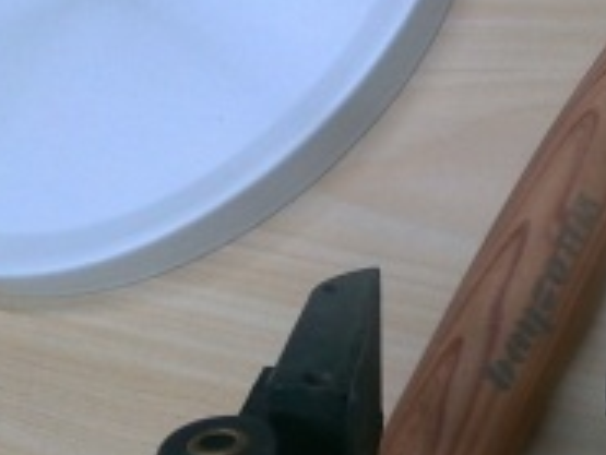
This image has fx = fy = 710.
How far is the handle at (532, 309) located from the point at (142, 450)?

3.8 inches

Determine whether the point at (44, 384) or the handle at (532, 309) is closer to the camera.

the handle at (532, 309)

Tell me how far it is between the point at (565, 338) and the point at (44, 384).

5.1 inches

Could you estimate how far the point at (463, 446) is from the camera?

4.5 inches

What's the camera's distance to the point at (142, 450)?

6.6 inches

Tell me the distance between the camera and the point at (578, 384).

5.0 inches

